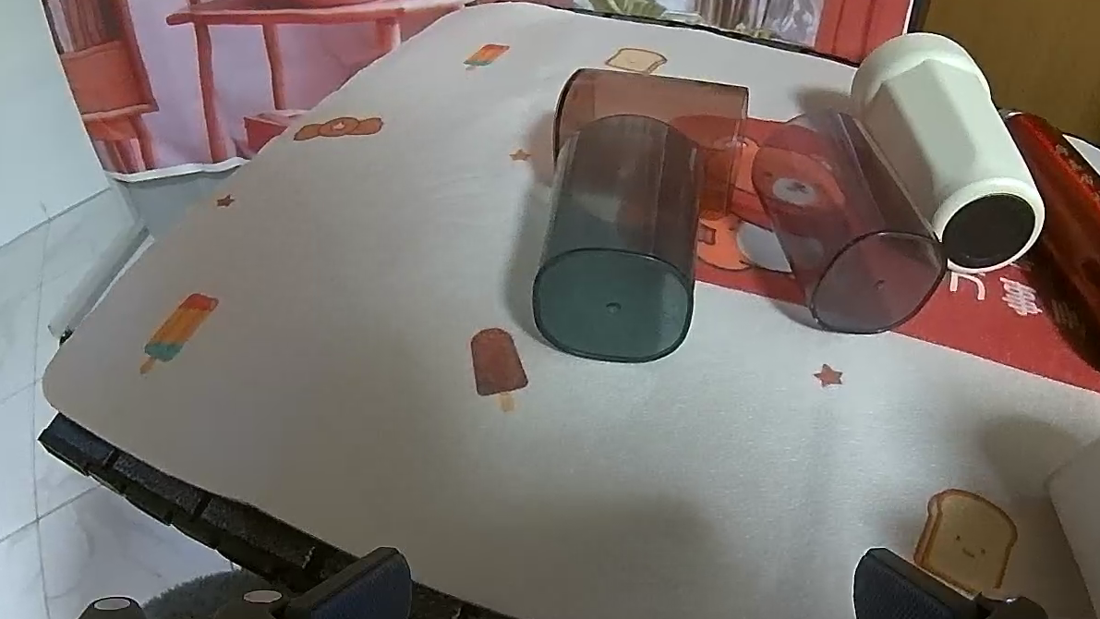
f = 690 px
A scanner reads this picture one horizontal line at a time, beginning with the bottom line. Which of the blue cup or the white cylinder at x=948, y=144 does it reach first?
the blue cup

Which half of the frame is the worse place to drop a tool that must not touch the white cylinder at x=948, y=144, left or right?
right

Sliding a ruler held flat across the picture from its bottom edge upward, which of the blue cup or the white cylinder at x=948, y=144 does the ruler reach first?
the blue cup

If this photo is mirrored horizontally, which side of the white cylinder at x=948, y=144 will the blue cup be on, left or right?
right

